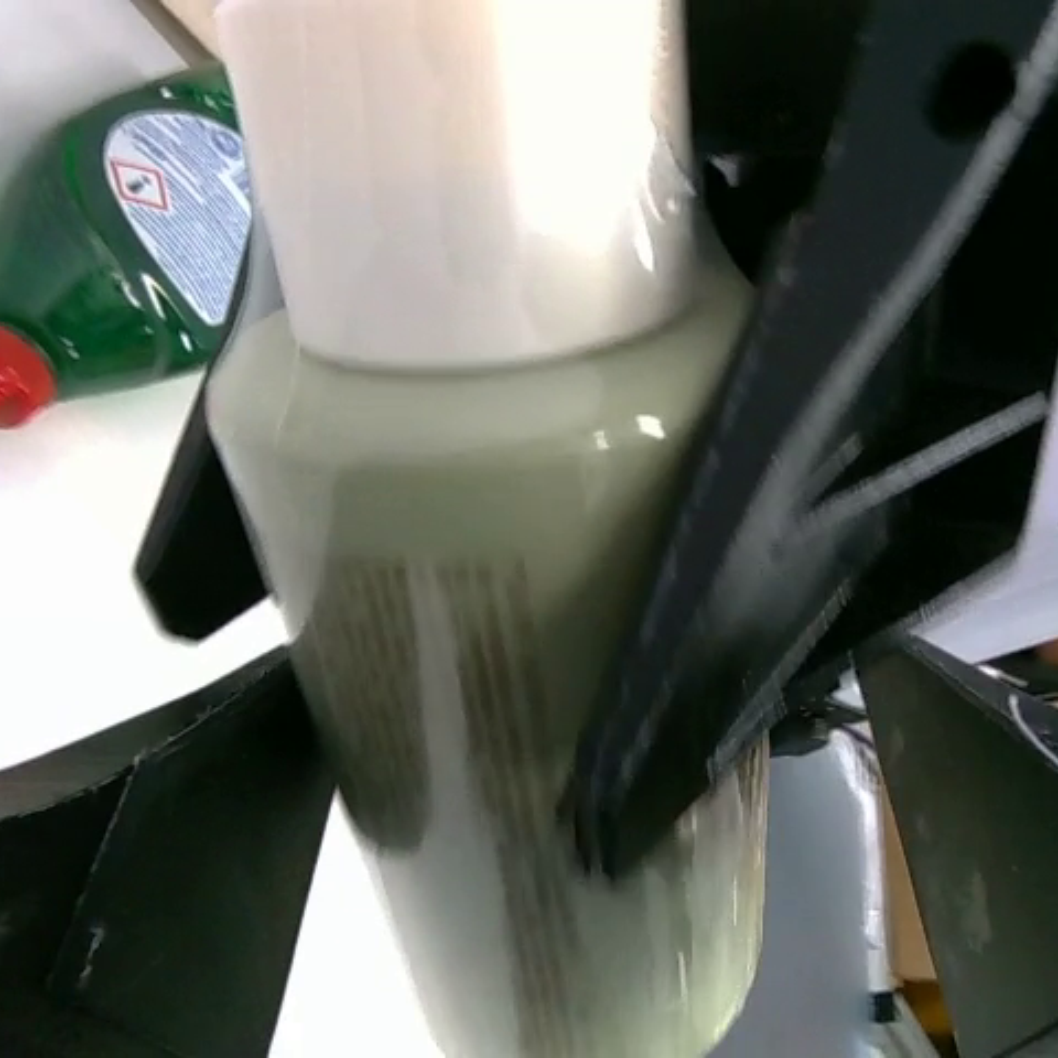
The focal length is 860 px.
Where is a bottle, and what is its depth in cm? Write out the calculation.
Location: (104, 285)
Endpoints: (39, 146), (116, 385)
Apparent size = sqrt((116 - 39)^2 + (385 - 146)^2) = 251 px
True size: about 8.2 cm
Distance from the camera = focal length * true size / apparent size = 860 * 8.2 / 251 = 28.1 cm
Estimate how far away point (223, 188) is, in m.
0.32
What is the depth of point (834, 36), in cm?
10.9
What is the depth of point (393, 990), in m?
0.34
